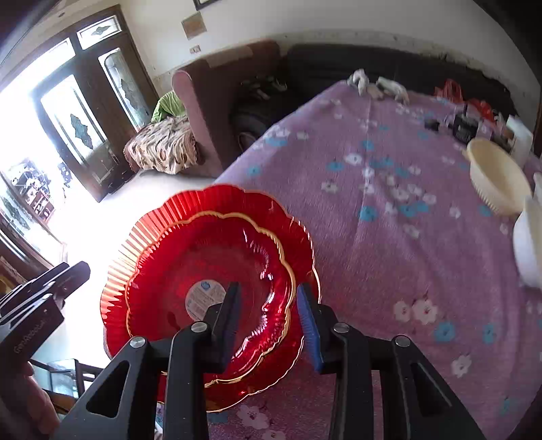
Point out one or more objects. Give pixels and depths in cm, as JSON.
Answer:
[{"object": "purple tablecloth", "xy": [390, 237], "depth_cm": 17.8}]

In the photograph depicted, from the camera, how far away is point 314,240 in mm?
197

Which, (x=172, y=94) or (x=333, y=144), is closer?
(x=333, y=144)

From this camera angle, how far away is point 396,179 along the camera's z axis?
22.0 cm

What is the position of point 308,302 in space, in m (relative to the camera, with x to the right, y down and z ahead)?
(0.020, 0.033, 0.094)

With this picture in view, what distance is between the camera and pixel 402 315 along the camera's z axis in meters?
0.134

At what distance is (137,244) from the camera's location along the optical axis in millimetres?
182

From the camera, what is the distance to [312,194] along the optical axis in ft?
0.762

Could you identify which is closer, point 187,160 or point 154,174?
point 187,160

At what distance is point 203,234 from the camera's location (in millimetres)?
196

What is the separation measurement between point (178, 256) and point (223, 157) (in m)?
1.306

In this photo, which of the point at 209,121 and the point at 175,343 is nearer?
the point at 175,343

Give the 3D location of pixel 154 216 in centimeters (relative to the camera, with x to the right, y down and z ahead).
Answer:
(-11.5, -1.8, 19.0)

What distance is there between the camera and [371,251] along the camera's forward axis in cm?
17.6

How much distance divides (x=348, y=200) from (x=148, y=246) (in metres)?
0.217

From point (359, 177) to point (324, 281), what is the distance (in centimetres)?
14.3

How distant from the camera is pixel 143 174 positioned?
2089 mm

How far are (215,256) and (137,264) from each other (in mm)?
82
